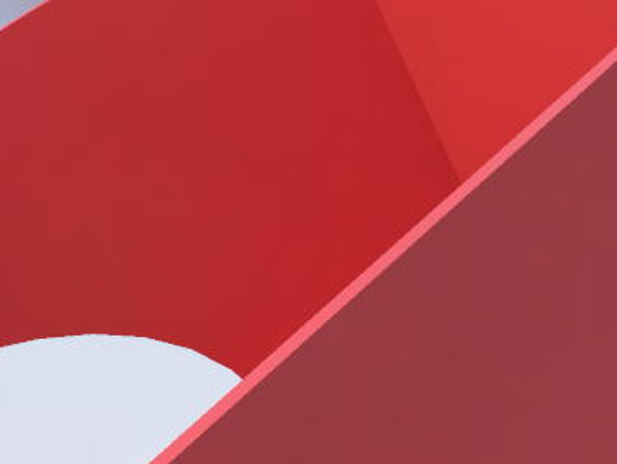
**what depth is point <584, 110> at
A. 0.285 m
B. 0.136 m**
A

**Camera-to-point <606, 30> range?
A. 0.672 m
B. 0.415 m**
A

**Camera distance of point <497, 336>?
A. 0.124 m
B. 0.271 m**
B

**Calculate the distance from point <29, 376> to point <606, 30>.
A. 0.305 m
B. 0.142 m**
A

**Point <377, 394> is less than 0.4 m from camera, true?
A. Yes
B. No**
A

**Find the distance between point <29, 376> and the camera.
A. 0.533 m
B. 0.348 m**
A

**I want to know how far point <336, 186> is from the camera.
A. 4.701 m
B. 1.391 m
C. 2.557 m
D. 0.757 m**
D

